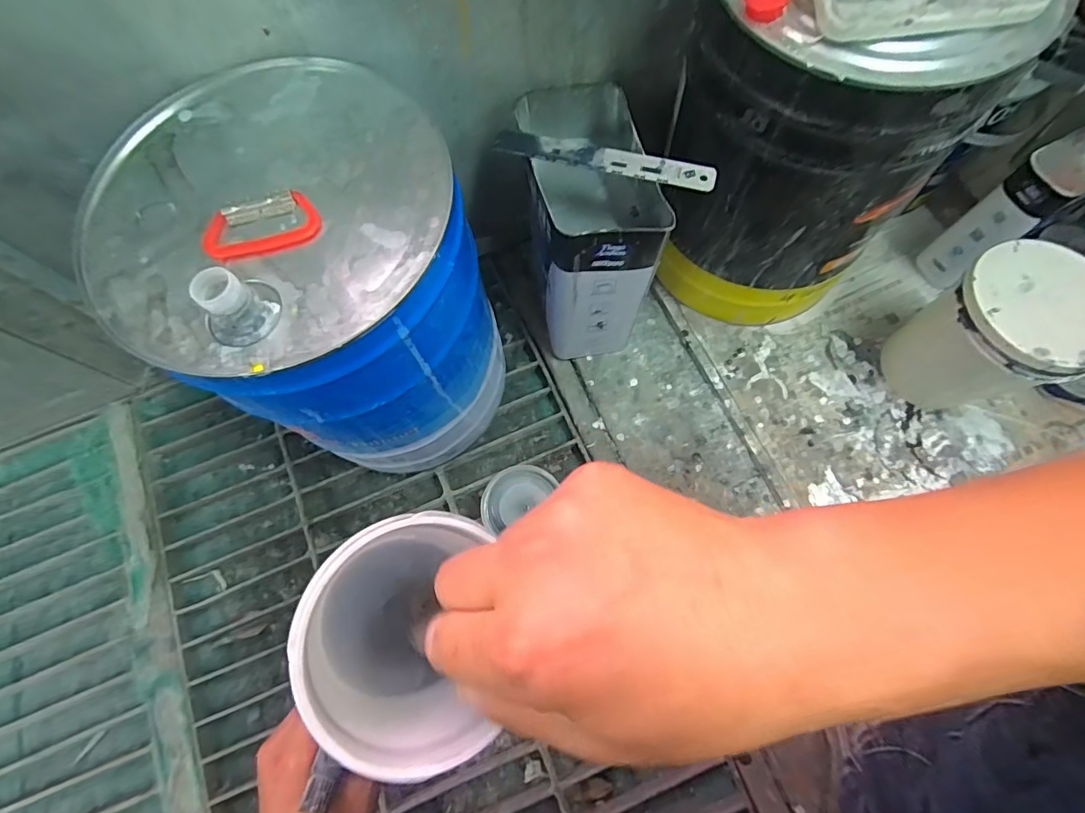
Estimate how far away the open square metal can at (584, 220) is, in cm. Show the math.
Endpoints: (578, 84), (617, 351)
Actual size: about 32.4 cm
Size in the image = sqrt((617 - 578)^2 + (351 - 84)^2) = 270 px
Focal length: about 510 px
Distance from the camera = focal length * actual size / size in the image = 510 * 32.4 / 270 = 61.2 cm
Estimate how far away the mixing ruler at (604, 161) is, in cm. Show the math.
Endpoints: (496, 136), (715, 180)
Actual size: about 20.6 cm
Size in the image = sqrt((715 - 496)^2 + (180 - 136)^2) = 223 px
Distance from the camera = focal length * actual size / size in the image = 510 * 20.6 / 223 = 47.1 cm
